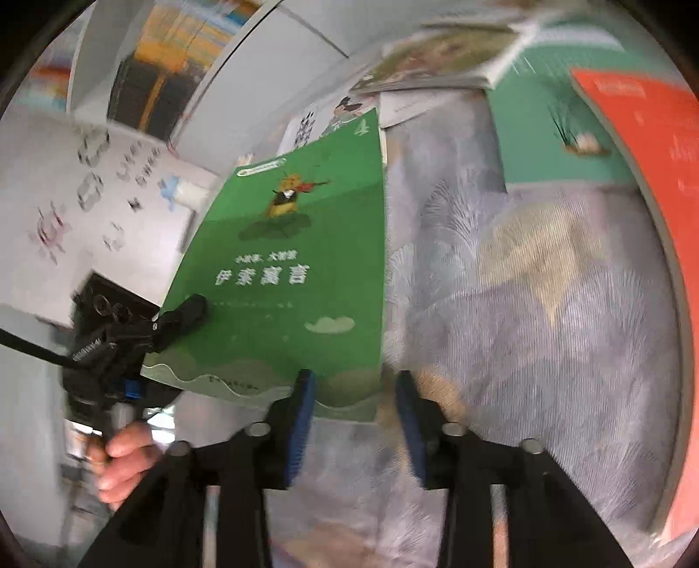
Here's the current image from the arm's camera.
distant one of the point at 569,368, the point at 379,239:
point at 379,239
the point at 278,462 distance from lens (metres):
0.07
the point at 305,533 camera range (metres):
0.14
the point at 382,279 camera distance (metres):
0.14
depth of the point at 511,454 (metres):
0.07
range to the point at 479,358 (metres):
0.10
